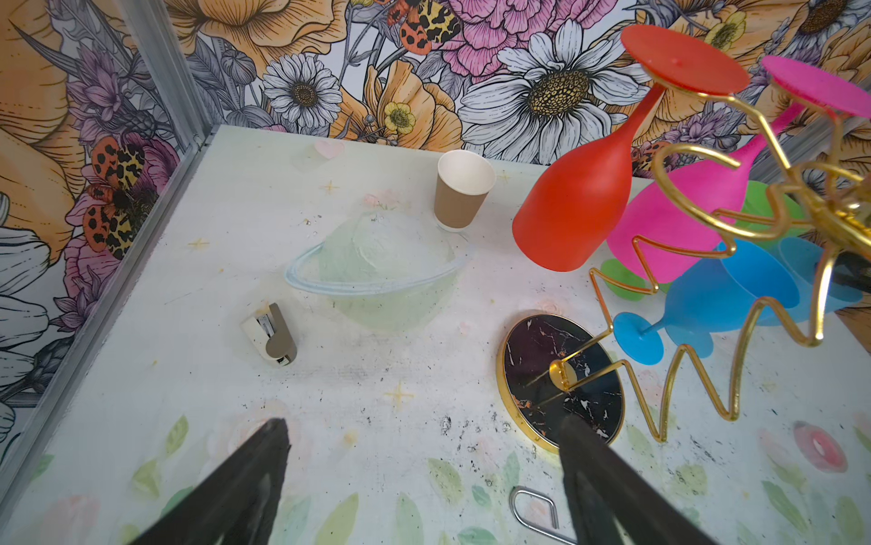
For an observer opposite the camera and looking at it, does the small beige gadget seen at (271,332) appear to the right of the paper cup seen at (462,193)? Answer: yes
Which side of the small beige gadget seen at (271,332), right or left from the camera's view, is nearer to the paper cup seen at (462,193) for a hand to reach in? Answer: right
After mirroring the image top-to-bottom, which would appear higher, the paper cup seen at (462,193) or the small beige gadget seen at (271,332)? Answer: the small beige gadget
